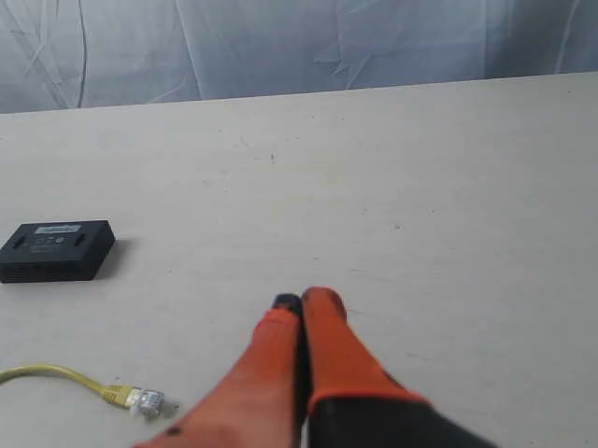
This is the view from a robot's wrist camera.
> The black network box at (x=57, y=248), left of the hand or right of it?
left
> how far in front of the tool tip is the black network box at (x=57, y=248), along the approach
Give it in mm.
254
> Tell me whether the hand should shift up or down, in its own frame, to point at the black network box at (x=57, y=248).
down
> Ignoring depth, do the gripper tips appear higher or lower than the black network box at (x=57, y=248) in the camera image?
lower
